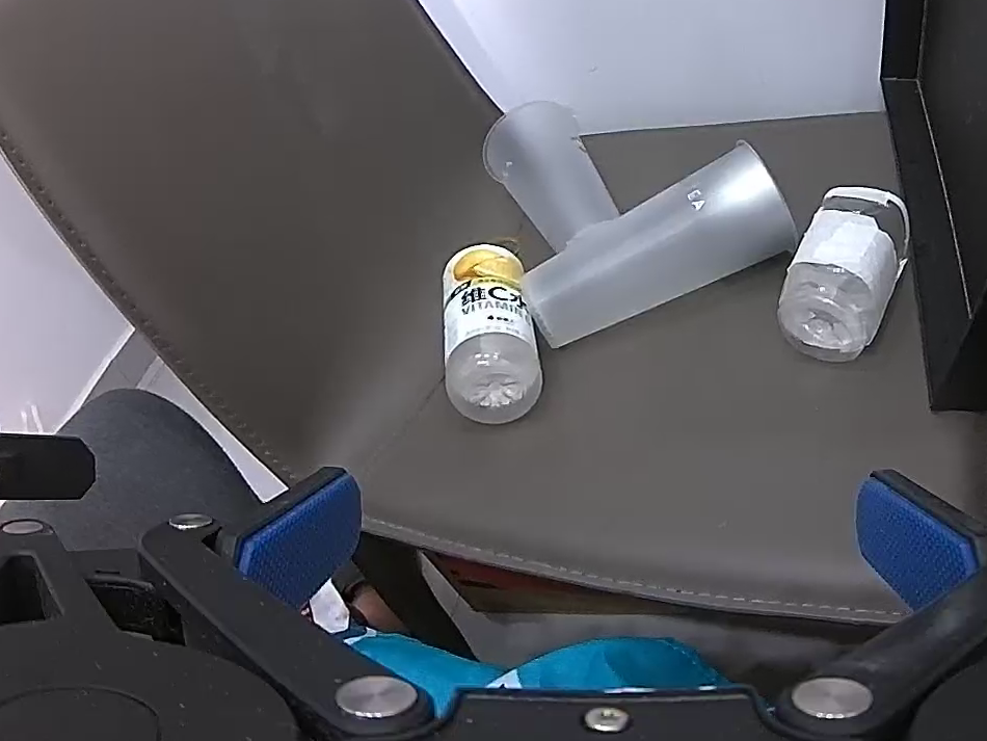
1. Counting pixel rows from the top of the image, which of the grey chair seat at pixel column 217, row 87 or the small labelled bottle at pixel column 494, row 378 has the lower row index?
the grey chair seat
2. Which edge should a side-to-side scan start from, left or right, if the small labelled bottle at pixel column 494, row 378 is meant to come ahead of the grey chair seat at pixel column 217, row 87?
right
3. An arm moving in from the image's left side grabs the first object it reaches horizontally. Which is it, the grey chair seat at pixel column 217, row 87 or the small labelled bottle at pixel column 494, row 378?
the grey chair seat
